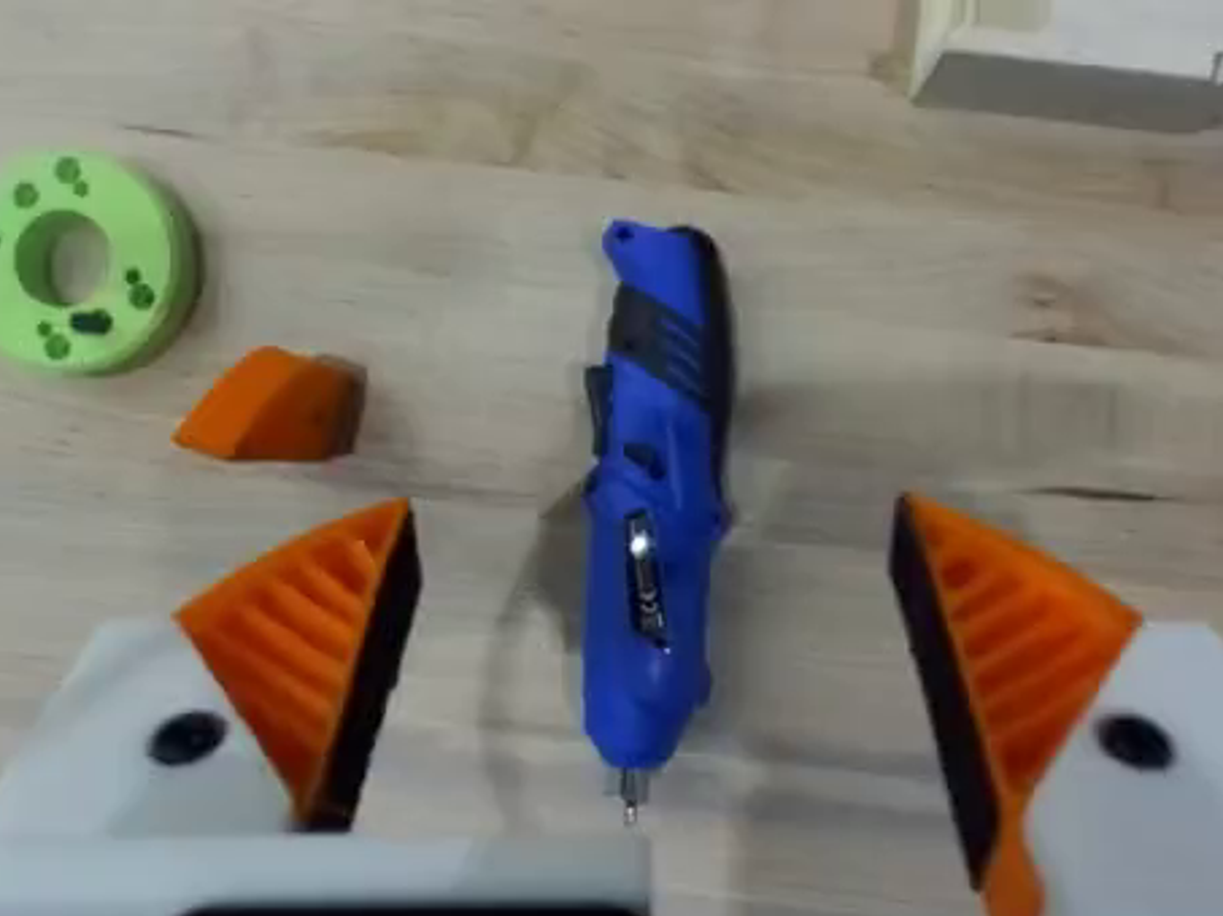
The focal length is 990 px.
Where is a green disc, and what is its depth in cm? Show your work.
Location: (93, 336)
Edges: (78, 152), (78, 371)
Apparent size = 371 - 152 = 219 px
Actual size ~ 8.5 cm
Depth = focal length * actual size / apparent size = 990 * 8.5 / 219 = 38.4 cm
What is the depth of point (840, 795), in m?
0.396
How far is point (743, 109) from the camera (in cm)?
39.6
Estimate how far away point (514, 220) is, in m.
0.399
